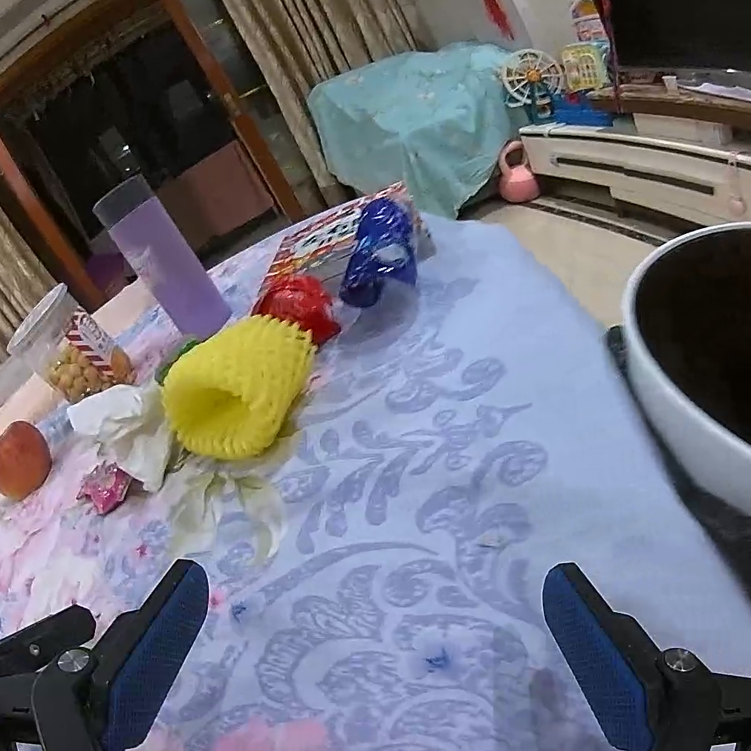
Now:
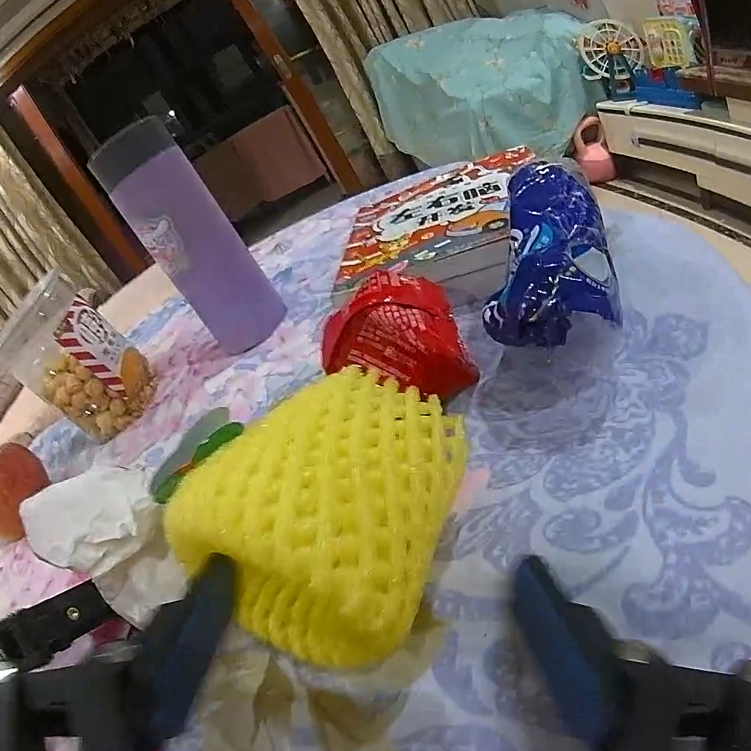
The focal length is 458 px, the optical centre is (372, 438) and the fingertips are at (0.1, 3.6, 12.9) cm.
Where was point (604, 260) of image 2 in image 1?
[401, 249]
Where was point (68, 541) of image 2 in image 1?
[99, 419]
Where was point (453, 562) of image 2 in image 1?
[308, 406]
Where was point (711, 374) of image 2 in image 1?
[468, 303]
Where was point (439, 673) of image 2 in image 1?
[299, 453]
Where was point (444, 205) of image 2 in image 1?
[337, 231]
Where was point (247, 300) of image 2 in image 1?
[204, 306]
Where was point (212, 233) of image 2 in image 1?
[181, 259]
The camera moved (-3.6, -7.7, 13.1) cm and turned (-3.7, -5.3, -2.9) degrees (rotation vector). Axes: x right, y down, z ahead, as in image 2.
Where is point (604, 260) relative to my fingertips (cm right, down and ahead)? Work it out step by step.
Same point in image 1: (401, 249)
Lens distortion: too large to triangulate
Depth ≈ 14.9 cm
Right of the camera ≈ 8.9 cm
Down from the camera ≈ -6.8 cm
From the fingertips = (right, down, depth) − fingertips = (8.9, -6.8, 14.9) − (0.1, 3.6, 12.9) = (8.8, -10.4, 2.0) cm
Between the fingers? no
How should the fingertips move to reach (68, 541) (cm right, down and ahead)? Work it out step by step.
Same point in image 1: (99, 419)
Lens distortion: too large to triangulate
Depth ≈ 14.2 cm
Right of the camera ≈ -11.5 cm
Down from the camera ≈ 3.9 cm
From the fingertips = (right, down, depth) − fingertips = (-11.5, 3.9, 14.2) − (0.1, 3.6, 12.9) = (-11.6, 0.3, 1.3) cm
Between the fingers? no
